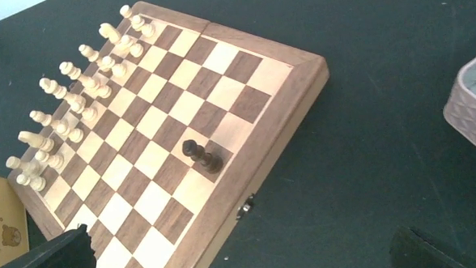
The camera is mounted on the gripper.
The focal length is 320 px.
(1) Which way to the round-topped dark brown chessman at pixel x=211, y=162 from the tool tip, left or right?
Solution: Left
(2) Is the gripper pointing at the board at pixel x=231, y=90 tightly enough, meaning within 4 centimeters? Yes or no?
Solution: Yes
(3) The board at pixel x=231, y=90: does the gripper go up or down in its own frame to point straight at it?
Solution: Down
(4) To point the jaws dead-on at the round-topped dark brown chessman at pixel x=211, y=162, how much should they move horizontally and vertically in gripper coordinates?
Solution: 0.9 inches to the left; 2.5 inches down
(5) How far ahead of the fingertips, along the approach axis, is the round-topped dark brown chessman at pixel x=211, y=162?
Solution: 6.1 inches
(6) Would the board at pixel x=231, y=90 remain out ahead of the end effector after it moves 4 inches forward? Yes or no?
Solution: Yes
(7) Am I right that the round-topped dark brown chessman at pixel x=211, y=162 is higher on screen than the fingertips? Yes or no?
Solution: Yes
